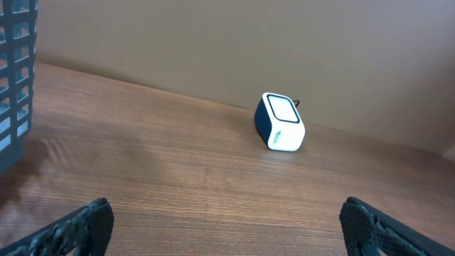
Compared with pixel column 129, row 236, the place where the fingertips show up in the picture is higher.
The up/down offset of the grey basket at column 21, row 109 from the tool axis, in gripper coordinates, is 2.2 cm down.
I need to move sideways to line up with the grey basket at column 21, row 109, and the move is 23.3 cm to the left.
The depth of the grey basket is 25.8 cm.
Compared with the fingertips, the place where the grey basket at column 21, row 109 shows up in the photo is higher.
